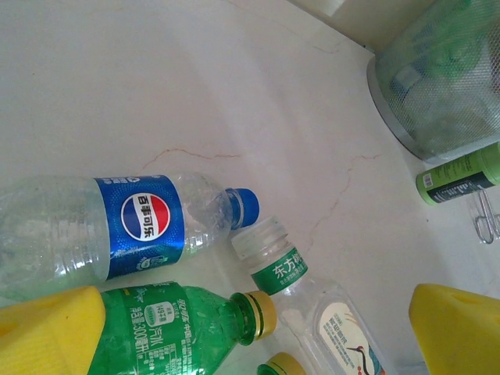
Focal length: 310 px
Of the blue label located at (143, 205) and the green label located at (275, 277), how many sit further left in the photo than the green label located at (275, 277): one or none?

One.

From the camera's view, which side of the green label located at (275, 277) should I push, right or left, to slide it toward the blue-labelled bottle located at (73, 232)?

Right.

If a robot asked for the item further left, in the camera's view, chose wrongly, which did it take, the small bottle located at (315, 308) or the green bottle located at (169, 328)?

The small bottle.

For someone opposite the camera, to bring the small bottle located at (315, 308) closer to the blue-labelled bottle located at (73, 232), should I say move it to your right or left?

Right.

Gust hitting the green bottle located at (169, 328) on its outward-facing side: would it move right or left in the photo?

Right.

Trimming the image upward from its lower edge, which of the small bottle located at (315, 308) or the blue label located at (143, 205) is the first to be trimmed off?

The small bottle.

